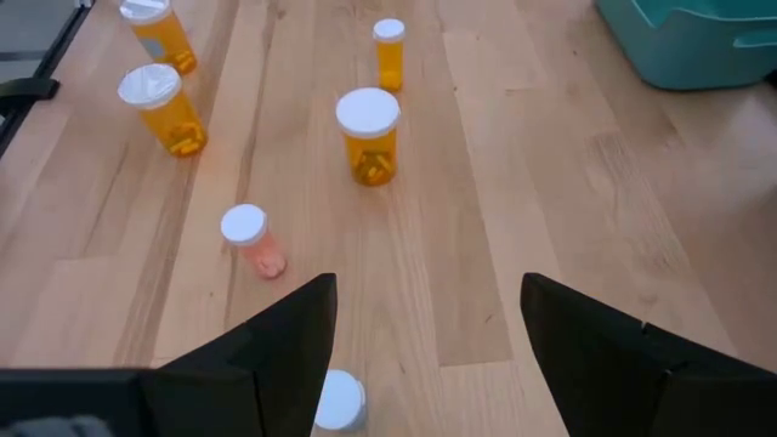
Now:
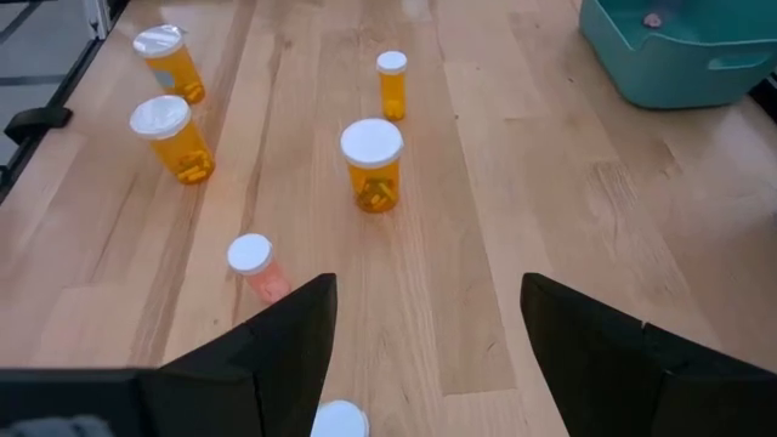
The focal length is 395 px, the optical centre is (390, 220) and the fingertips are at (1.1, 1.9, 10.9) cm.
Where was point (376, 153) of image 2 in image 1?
[373, 123]
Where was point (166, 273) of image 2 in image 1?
[160, 247]
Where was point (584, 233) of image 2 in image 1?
[585, 206]
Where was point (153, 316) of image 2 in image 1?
[148, 289]
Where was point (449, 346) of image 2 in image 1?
[447, 319]
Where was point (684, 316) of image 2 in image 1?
[682, 288]
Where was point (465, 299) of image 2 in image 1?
[463, 272]
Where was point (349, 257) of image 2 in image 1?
[345, 231]
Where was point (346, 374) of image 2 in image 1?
[342, 345]
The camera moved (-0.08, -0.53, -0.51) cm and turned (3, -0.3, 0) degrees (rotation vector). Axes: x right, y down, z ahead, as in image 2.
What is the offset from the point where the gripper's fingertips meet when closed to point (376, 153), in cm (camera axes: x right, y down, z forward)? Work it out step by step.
Match in image 1: (373, 123)
Lens distortion: small
Without the rotation = (373, 123) rotated by (-3, 0.3, 0) degrees = (375, 145)
Disparity in y = 145 - 153 = -8 px, too small to triangulate
Depth by eye: about 27.8 cm
Right of the camera = (x - centre x) * depth / focal length = (376 - 390) * 27.8 / 395 = -1.0 cm
Down from the camera = (y - centre y) * depth / focal length = (153 - 220) * 27.8 / 395 = -4.7 cm
Offset = (right, down, depth) - fingertips = (-1.0, -4.7, 27.8) - (1.1, 1.9, 10.9) = (-2.1, -6.6, 16.9) cm
If I closed now, would that point be between the fingertips? no
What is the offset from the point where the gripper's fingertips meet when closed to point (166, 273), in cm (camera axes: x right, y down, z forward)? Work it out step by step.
Match in image 1: (160, 247)
Lens distortion: small
Without the rotation = (160, 247) rotated by (-3, 0.3, 0) degrees = (162, 268)
Disparity in y = 268 - 273 = -5 px, too small to triangulate
Depth by eye: about 30.4 cm
Right of the camera: about -17.4 cm
Down from the camera: about 4.2 cm
Offset = (right, down, depth) - fingertips = (-17.4, 4.2, 30.4) - (1.1, 1.9, 10.9) = (-18.5, 2.3, 19.5) cm
If I closed now, would that point be between the fingertips? no
